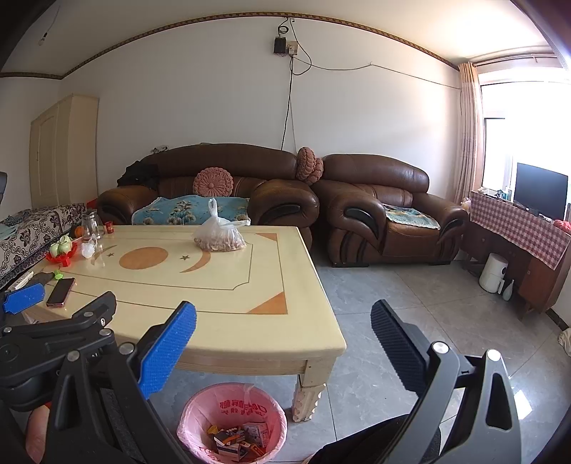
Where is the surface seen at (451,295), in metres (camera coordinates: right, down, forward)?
(1.322, 0.426, 1.299)

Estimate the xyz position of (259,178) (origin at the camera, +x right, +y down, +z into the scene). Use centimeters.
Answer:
(-21.1, -58.0, 197.4)

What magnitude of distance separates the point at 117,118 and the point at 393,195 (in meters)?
3.386

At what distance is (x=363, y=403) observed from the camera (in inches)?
25.17

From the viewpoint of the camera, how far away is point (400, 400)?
624 millimetres

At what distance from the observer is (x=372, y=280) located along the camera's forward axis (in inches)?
60.20

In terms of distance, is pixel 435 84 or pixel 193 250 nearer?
pixel 193 250

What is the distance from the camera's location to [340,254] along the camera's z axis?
1.653 metres

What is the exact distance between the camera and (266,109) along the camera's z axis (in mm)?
1996

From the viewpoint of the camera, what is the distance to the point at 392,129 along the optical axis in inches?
82.80

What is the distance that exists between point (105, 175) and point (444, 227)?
3.913 metres

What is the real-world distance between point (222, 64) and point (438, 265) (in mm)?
3114

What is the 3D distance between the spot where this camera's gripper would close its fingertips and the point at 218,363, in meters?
0.387

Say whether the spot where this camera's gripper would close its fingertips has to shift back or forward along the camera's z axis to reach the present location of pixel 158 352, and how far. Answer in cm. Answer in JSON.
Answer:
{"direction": "back", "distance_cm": 5.1}

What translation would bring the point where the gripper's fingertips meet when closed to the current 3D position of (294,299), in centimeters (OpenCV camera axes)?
(2.9, 11.9, 43.6)

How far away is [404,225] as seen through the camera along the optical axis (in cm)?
153.3

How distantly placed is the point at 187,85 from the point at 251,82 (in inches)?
29.02

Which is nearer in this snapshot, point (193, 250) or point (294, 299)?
point (294, 299)

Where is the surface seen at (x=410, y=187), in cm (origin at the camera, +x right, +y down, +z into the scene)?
(141.0, -59.1, 207.5)

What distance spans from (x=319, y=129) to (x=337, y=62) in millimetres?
898

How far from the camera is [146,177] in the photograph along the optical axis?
1.723 m

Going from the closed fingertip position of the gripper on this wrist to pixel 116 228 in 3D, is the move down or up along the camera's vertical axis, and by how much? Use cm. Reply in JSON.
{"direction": "up", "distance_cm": 10.6}

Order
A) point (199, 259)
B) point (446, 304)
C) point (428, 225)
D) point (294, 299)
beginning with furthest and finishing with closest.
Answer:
point (428, 225) → point (446, 304) → point (199, 259) → point (294, 299)

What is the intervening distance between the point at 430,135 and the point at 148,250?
3129 mm

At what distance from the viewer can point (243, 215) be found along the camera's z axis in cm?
148.2

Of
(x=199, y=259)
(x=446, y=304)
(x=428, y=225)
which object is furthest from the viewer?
(x=428, y=225)

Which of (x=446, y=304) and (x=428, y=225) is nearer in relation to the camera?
(x=446, y=304)
